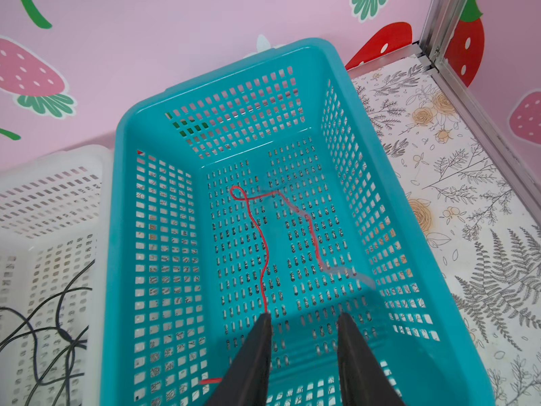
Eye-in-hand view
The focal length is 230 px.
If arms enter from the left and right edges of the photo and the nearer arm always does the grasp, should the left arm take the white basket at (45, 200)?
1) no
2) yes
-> 2
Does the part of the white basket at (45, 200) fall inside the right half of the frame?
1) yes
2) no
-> 2
